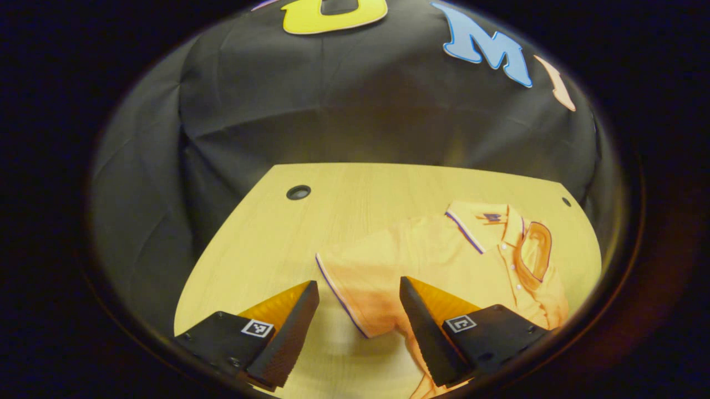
camera to the black cloth wall seen at (360, 100) distance pls
(A) 24 centimeters (B) 36 centimeters
=> B
Quick one: depth of the pale wooden tabletop seen at (344, 205)?
(A) 21 centimeters (B) 35 centimeters
=> B
Looking at this photo, what's the depth of the point at (357, 275)?
(A) 46 centimeters (B) 222 centimeters (C) 21 centimeters (D) 101 centimeters
=> C
What's the z-distance of the point at (399, 175) from the camera?
(A) 43 centimeters (B) 170 centimeters (C) 85 centimeters
=> A
Ranking the orange short-sleeved polo shirt seen at (443, 260) and the point at (321, 151) by distance from the camera, which comes out farther?
(A) the point at (321, 151) (B) the orange short-sleeved polo shirt seen at (443, 260)
=> A
What's the distance from my viewpoint to the point at (383, 301)?
(A) 18 centimeters (B) 34 centimeters
=> A
Is the point at (467, 296) nearer the camera than the point at (485, 129) is?
(A) No (B) Yes
=> B
Roughly how far is the orange short-sleeved polo shirt seen at (443, 260) from the point at (467, 296) in the actual scene?
(A) 7 centimeters (B) 4 centimeters
=> A
